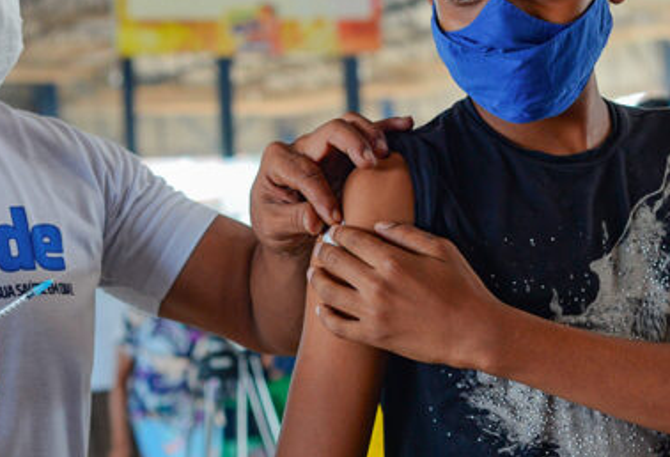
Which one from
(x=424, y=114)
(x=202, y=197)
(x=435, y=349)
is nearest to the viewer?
(x=435, y=349)

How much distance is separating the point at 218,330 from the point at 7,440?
0.37 m

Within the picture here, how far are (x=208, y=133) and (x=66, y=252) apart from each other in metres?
31.2

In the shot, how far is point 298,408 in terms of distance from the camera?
3.73 ft

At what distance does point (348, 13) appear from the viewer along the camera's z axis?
9.05 meters

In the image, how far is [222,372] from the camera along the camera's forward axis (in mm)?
3775

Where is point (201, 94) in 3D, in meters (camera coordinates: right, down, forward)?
(-2.13, -2.13, 18.93)

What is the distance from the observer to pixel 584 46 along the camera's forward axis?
1.19 m

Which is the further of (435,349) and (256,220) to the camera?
(256,220)

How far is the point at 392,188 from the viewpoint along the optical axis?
116 cm

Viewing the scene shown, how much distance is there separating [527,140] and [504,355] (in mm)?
285

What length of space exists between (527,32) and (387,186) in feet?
0.64

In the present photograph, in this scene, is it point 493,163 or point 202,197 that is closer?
point 493,163

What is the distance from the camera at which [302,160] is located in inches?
48.6

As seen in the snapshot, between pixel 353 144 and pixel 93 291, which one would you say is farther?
pixel 93 291

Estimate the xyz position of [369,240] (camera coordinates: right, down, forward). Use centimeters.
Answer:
(3, 1, 103)

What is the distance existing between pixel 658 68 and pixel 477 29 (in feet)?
66.8

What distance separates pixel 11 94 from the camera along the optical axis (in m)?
23.2

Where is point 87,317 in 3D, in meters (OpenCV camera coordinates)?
(-0.31, 0.11, 1.49)

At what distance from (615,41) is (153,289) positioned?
57.8ft

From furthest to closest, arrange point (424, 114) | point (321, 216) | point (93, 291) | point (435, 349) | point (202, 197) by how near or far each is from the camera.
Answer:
point (424, 114), point (202, 197), point (93, 291), point (321, 216), point (435, 349)

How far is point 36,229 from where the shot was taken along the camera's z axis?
1.43 metres

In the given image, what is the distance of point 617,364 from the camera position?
1061 mm
